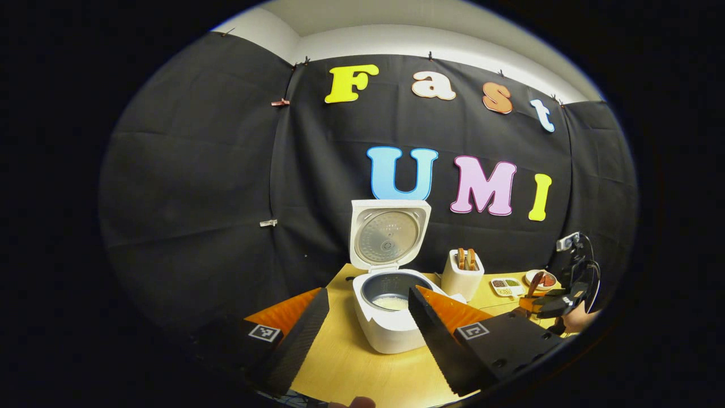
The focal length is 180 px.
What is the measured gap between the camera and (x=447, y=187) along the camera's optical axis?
784mm

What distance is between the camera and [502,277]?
2.147 feet

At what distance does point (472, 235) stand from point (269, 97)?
1.34 metres

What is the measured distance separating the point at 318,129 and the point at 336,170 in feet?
0.88

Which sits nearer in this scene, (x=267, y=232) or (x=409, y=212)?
(x=409, y=212)

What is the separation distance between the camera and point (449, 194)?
78.8 centimetres

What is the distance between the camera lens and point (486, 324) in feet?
0.20

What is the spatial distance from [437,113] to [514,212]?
2.284 ft

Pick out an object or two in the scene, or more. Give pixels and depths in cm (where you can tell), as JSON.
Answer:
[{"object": "spoon", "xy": [535, 281]}, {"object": "white rice cooker", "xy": [391, 334], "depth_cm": 28.0}]

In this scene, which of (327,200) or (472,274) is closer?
(472,274)

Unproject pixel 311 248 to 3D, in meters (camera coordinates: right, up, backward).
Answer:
(-0.291, -0.253, -0.956)

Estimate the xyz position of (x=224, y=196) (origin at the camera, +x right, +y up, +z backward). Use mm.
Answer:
(-594, 58, -600)

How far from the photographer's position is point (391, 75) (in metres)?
0.70

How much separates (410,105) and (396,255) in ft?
2.55

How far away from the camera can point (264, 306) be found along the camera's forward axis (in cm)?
78.6

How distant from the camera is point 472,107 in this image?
668 mm

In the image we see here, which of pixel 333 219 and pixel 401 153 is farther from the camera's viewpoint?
pixel 333 219

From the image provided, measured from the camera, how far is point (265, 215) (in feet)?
2.78
